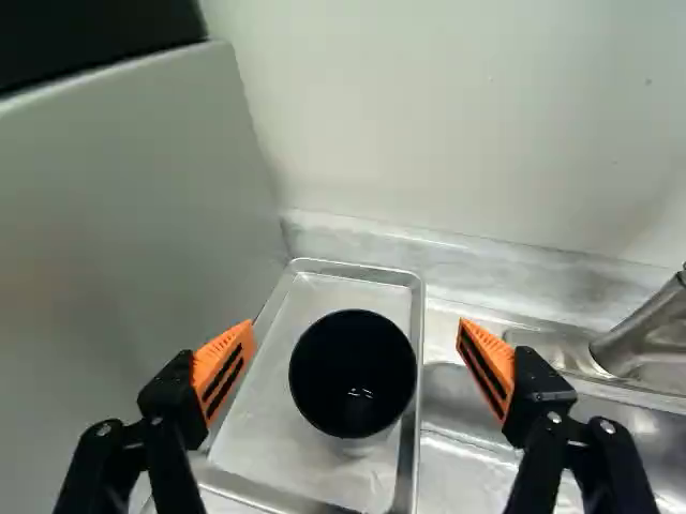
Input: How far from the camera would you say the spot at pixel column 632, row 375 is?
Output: From the look of it, the spot at pixel column 632, row 375 is 30.8 cm from the camera.
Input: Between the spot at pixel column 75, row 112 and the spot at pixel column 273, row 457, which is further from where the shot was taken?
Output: Out of the spot at pixel column 273, row 457 and the spot at pixel column 75, row 112, the one further from the camera is the spot at pixel column 273, row 457.
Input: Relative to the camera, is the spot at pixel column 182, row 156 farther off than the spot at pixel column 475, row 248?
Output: No
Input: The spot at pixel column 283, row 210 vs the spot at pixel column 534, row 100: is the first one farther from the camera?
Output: Yes
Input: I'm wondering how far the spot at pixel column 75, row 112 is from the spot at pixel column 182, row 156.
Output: From the spot at pixel column 182, row 156 to the spot at pixel column 75, row 112 it is 7.2 cm.
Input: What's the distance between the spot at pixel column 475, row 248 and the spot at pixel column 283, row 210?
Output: The straight-line distance between the spot at pixel column 475, row 248 and the spot at pixel column 283, row 210 is 31.0 cm.
